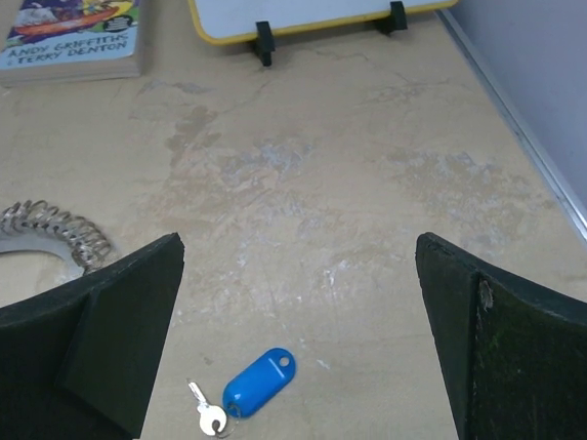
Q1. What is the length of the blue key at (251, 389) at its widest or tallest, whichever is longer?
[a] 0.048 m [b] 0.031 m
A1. [a]

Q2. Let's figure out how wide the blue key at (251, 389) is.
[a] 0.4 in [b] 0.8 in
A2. [b]

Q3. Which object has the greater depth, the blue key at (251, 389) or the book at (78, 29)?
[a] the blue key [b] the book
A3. [b]

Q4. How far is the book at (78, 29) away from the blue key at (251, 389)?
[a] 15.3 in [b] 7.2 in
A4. [a]

